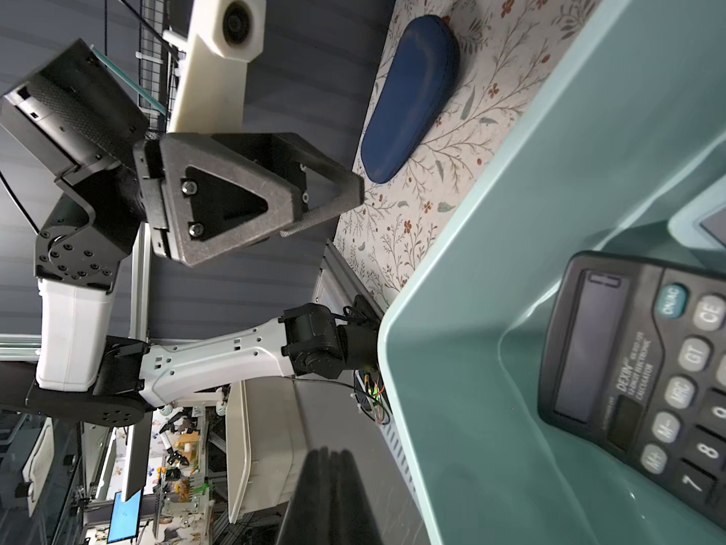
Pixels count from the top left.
The planar move that aligns the end effector with the blue case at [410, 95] is 94 mm to the right and 83 mm up.
The remaining forward travel before the fingers are even with the blue case is 422 mm.
Lining my fingers up with the black calculator takes a sideways move of 186 mm to the right.
Relative to the camera, the black calculator sits at a depth of 171 mm.
